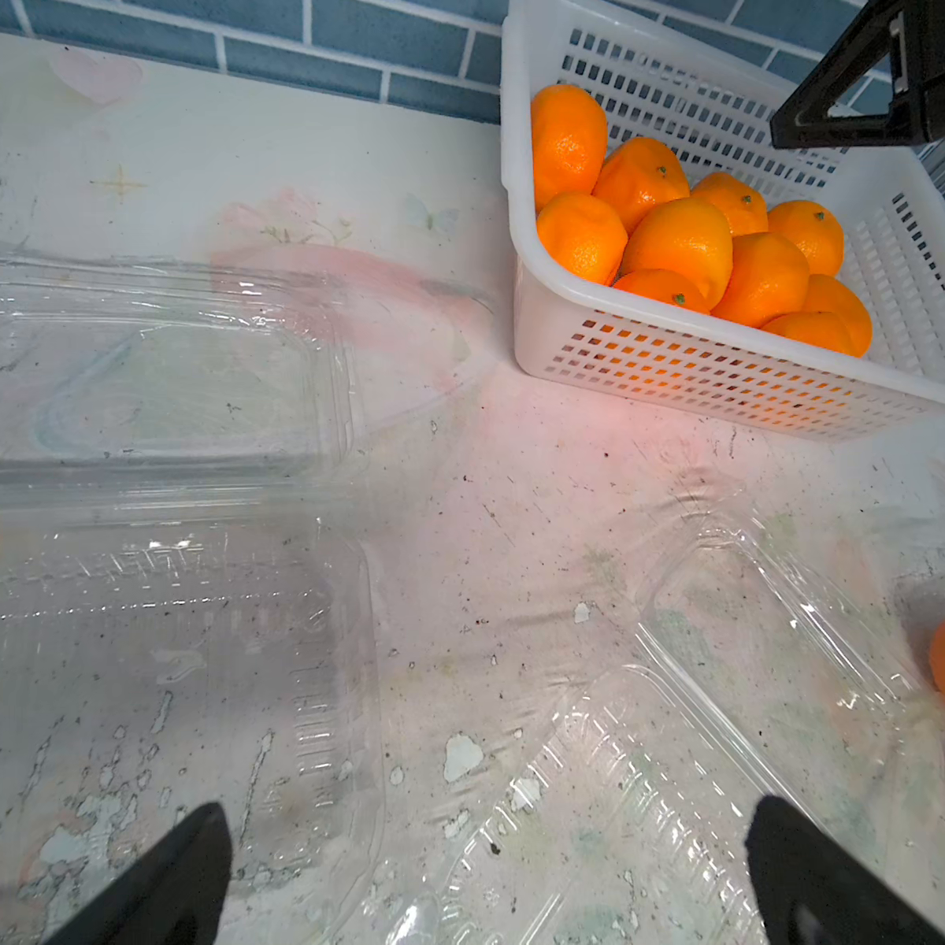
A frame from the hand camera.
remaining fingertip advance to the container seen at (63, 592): 13 cm
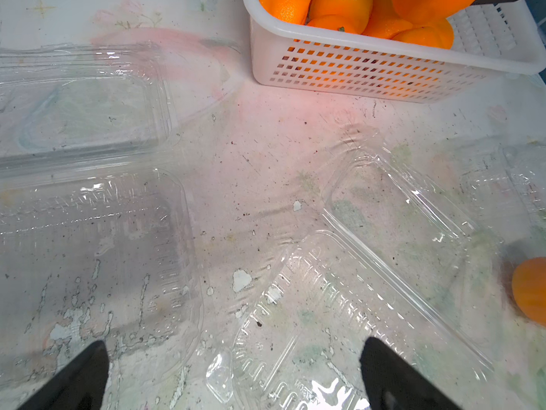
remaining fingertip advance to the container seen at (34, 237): 13 cm
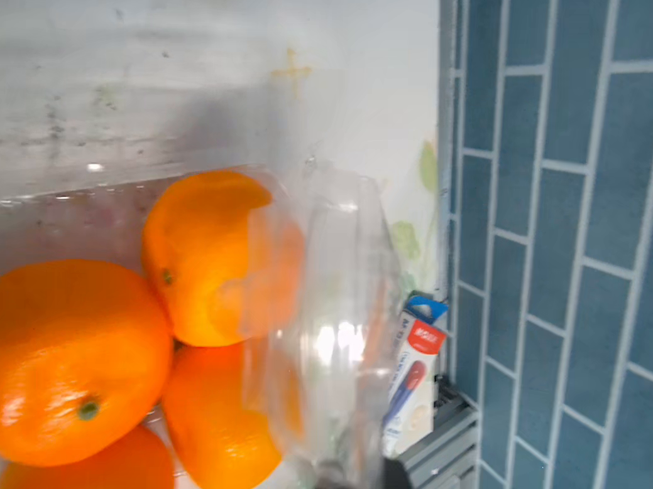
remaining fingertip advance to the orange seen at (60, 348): 6 cm
